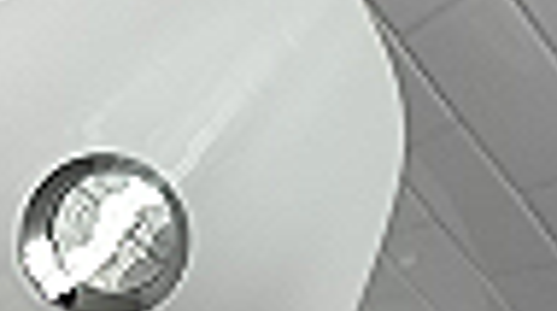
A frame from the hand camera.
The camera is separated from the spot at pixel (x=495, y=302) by five hundred two millimetres.
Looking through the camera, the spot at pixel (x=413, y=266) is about five hundred thirty-one millimetres away.
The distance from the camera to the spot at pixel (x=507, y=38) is three hundred sixty-two millimetres.
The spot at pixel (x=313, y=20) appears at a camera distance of three hundred ten millimetres.
